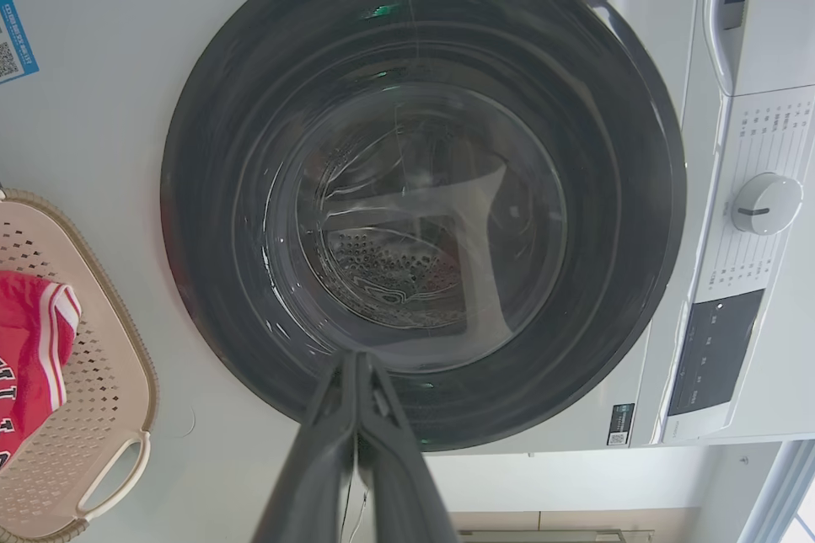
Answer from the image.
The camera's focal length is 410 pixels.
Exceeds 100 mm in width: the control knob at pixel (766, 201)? no
